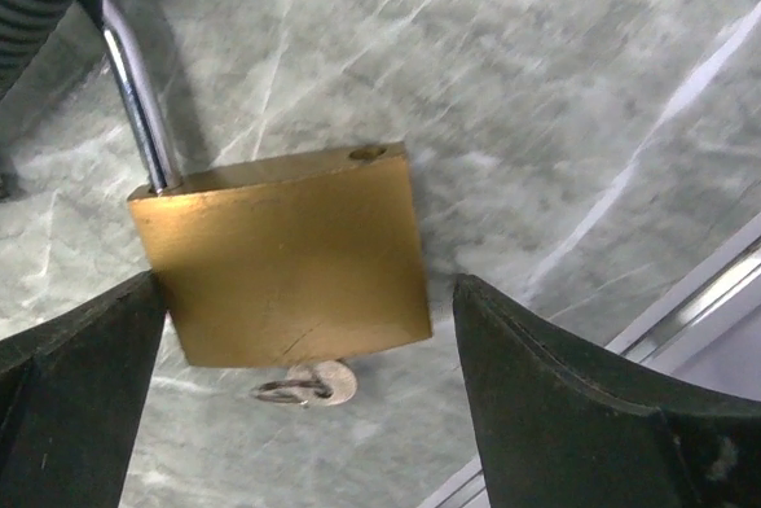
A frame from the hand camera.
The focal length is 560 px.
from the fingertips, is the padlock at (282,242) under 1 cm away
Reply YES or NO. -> NO
